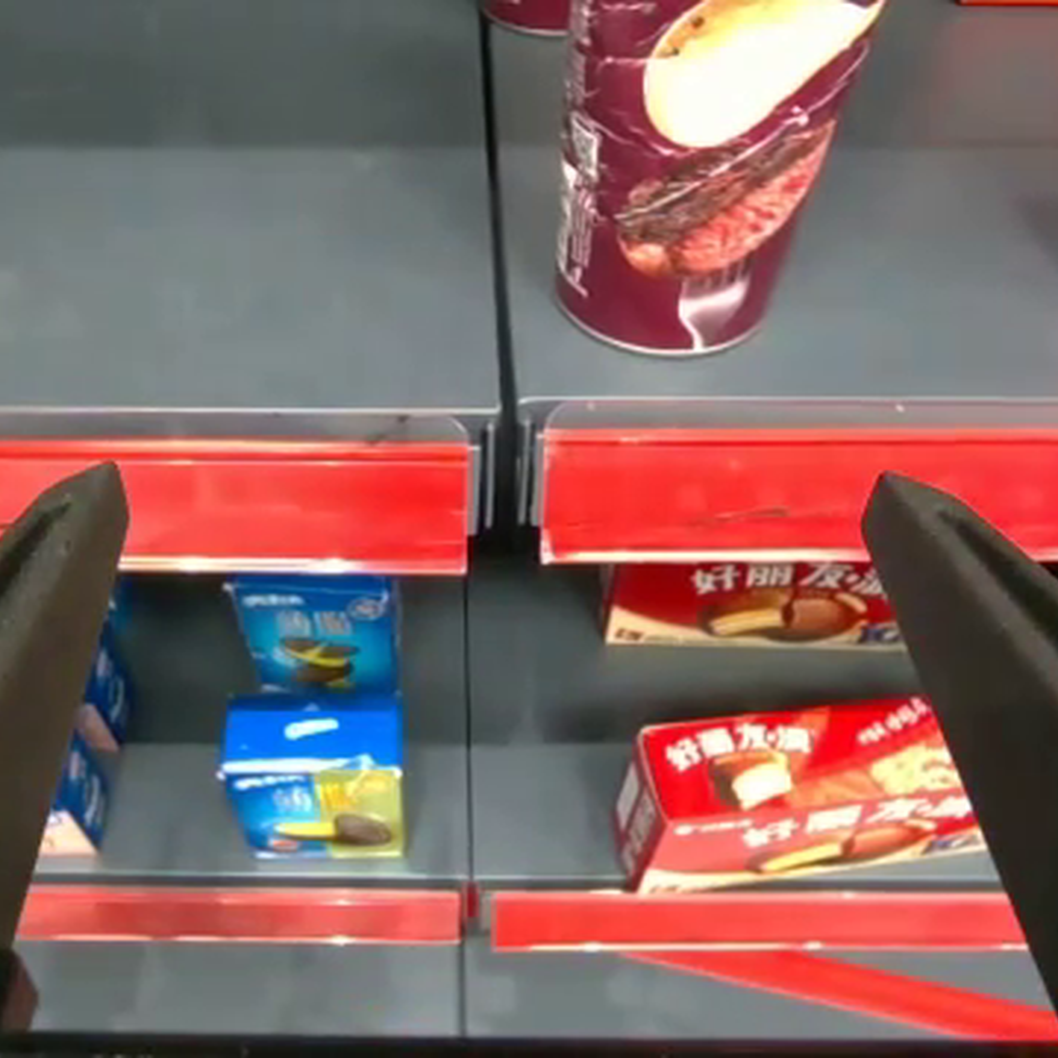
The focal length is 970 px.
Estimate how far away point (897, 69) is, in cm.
38.0
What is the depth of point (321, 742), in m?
0.448
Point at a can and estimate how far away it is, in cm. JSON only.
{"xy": [709, 77], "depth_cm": 22.9}
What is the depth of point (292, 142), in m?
0.377
